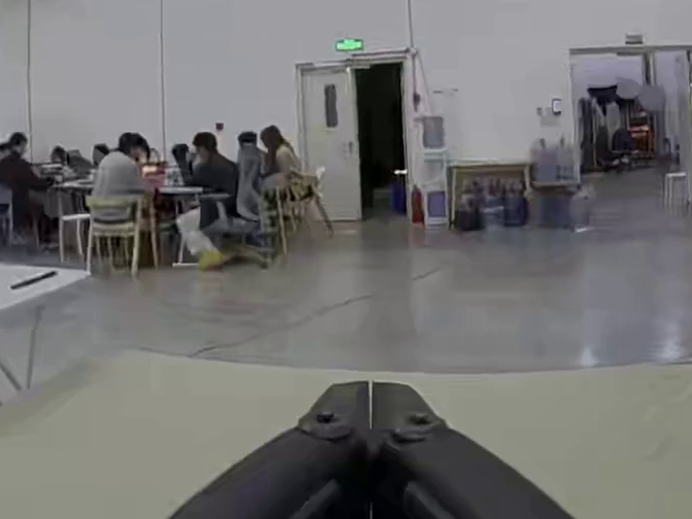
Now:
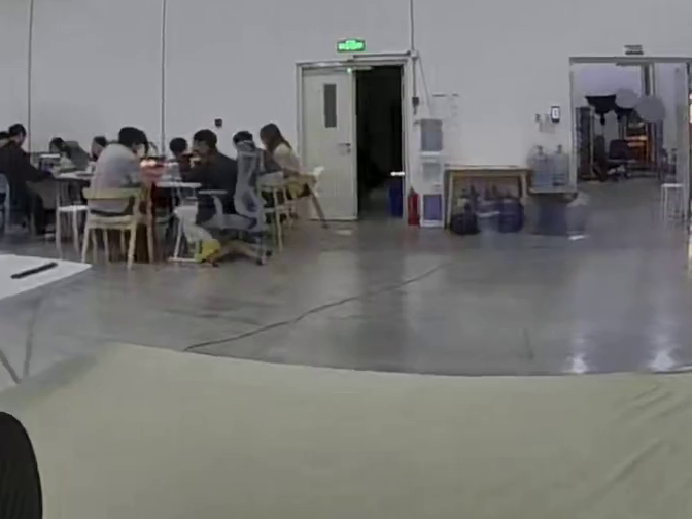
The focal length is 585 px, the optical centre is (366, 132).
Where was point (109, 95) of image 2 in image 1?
[108, 101]
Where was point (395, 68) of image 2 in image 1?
[395, 66]
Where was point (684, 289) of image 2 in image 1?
[691, 279]
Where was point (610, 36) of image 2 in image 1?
[609, 27]
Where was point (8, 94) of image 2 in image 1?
[8, 105]
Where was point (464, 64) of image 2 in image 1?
[462, 58]
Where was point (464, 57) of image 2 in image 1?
[464, 52]
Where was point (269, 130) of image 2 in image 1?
[270, 132]
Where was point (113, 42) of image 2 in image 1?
[112, 50]
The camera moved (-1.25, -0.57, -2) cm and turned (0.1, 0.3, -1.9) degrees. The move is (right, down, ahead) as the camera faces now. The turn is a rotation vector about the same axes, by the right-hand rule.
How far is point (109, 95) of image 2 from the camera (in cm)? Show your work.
Match in image 1: (108, 101)
Lens distortion: too large to triangulate
Depth by eye ≈ 788.0 cm
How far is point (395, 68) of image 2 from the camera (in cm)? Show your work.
Match in image 1: (395, 66)
Lens distortion: small
Without the rotation = (395, 66) rotated by (-0.1, -0.3, 1.9) degrees = (394, 68)
Parallax in x = 394 − 395 = -1 px, too small to triangulate
Depth by eye ≈ 746.7 cm
